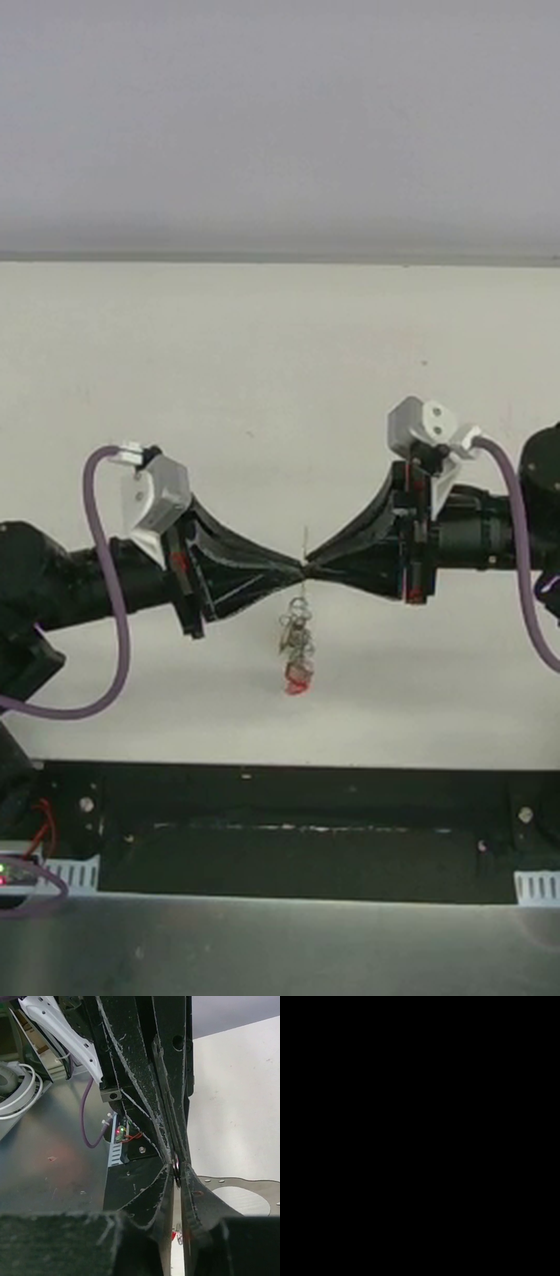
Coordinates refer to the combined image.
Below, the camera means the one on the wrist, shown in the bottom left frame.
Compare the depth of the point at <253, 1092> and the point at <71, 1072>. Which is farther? The point at <71, 1072>.
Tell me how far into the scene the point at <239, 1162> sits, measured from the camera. 42.4 centimeters.
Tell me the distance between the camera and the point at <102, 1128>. 61.2 centimeters.
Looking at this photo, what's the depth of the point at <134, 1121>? 19.4 centimeters.
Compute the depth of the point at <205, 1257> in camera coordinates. 3.9 centimeters.
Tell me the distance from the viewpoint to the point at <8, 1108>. 71.5 centimeters.
